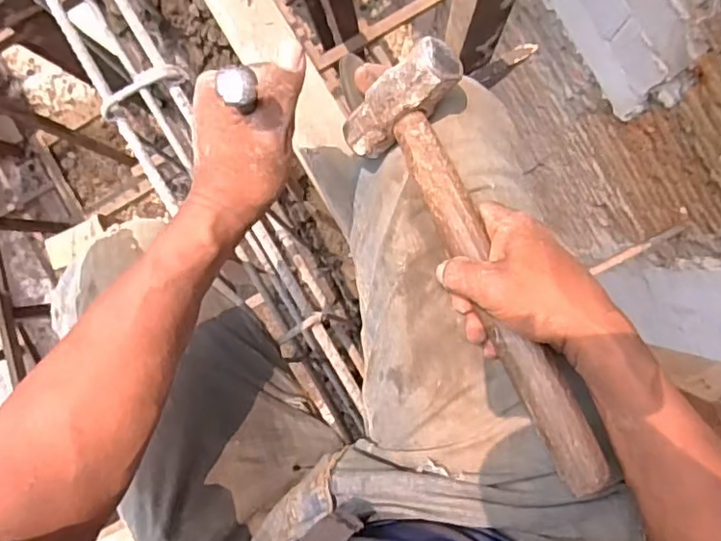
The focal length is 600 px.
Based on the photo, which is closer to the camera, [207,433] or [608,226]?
[207,433]

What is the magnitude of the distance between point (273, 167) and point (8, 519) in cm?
22.8

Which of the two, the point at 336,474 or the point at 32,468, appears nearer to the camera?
the point at 32,468

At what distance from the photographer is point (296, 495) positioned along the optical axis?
43.0 cm

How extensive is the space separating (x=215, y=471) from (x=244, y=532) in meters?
0.050

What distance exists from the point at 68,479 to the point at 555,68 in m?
2.233

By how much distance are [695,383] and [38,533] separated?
26.88 inches

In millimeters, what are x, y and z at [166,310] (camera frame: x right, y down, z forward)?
(-115, 24, 359)

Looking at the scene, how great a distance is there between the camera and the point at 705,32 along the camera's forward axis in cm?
133.3

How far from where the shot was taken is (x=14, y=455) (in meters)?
0.311

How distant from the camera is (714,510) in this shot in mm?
327

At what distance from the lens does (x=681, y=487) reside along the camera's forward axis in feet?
1.106

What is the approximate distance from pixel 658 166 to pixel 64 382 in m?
1.980

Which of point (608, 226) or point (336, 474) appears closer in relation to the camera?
point (336, 474)

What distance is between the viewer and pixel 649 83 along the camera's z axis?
66.30 inches

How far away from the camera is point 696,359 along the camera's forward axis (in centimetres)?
75.3

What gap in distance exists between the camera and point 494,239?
1.274 feet

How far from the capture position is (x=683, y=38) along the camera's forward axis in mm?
1431

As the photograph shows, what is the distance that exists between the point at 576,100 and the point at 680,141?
0.570 metres

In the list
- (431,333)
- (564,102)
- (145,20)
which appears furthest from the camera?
(564,102)

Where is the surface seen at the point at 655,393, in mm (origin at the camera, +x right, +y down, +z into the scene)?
(173, 72, 342)

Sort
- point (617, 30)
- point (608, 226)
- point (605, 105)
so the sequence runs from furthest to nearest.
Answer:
point (608, 226)
point (605, 105)
point (617, 30)

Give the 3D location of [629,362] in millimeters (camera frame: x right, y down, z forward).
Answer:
(158, 54, 343)
